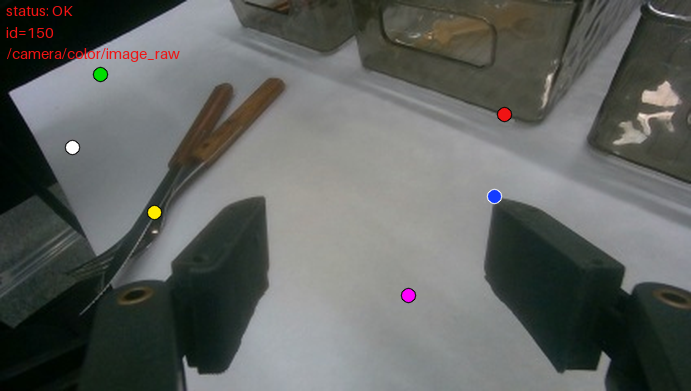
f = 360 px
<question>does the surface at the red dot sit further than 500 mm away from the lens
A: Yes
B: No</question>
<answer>B</answer>
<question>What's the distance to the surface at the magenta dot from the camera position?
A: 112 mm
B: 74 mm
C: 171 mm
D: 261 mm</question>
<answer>C</answer>
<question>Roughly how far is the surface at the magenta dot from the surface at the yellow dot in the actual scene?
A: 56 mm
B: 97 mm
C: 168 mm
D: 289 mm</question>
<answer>C</answer>
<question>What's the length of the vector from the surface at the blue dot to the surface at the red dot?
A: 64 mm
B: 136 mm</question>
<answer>A</answer>
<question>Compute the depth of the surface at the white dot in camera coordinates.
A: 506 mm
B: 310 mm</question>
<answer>B</answer>
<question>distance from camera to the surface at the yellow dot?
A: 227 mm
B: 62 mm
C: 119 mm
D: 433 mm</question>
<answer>A</answer>
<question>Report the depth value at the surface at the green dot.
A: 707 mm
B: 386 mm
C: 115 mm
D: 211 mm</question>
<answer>B</answer>
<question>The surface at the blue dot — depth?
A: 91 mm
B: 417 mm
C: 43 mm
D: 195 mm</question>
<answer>D</answer>
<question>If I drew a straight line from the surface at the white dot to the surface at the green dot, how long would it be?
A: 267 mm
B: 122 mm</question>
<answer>B</answer>
